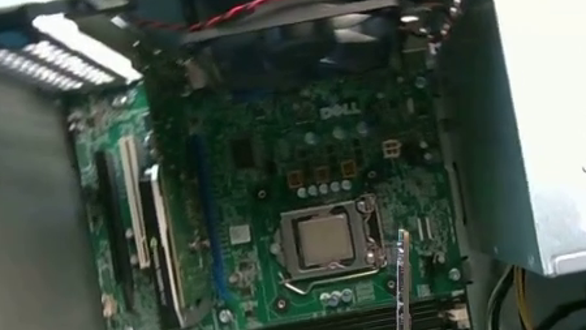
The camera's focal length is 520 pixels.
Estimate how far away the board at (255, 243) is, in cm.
35.1
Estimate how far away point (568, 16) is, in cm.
20.9
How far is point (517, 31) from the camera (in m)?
0.209
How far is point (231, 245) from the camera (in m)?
0.348
